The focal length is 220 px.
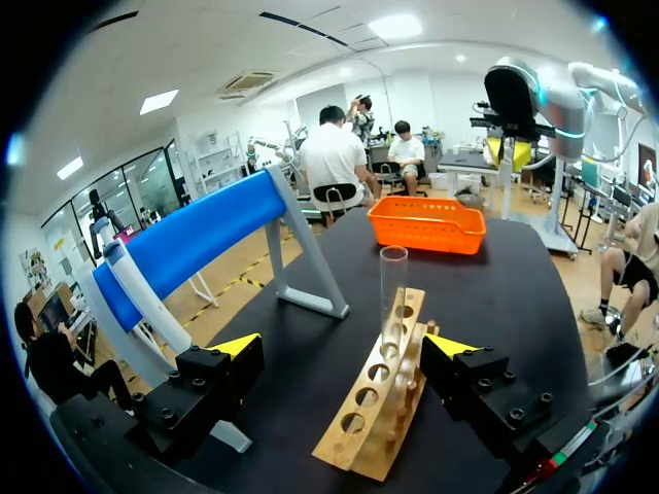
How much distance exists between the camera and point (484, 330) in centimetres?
28.8

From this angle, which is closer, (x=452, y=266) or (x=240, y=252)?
(x=452, y=266)

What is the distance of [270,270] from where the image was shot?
2.041 metres

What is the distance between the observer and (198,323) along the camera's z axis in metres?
1.526

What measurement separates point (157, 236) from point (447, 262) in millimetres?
521

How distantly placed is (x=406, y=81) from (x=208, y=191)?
4.950m

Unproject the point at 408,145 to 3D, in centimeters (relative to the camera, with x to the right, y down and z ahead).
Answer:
(89.8, -147.1, 250.8)

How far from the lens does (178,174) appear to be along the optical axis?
4.065m

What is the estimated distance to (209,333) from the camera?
1413 mm

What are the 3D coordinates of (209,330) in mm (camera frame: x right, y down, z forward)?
(-1036, 585, 1447)

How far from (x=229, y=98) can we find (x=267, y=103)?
5.841 ft

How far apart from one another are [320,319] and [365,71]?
5227mm

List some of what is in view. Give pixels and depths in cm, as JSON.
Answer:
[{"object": "rack", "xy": [376, 413], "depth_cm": 15.9}, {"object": "tube", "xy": [391, 293], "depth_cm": 16.4}]

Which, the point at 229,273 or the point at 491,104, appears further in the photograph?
the point at 229,273

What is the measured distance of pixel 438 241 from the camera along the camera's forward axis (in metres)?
0.480

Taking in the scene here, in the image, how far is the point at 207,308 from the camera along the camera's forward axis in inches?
66.46

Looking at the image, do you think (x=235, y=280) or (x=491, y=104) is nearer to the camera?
(x=491, y=104)

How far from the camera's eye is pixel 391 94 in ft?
12.958
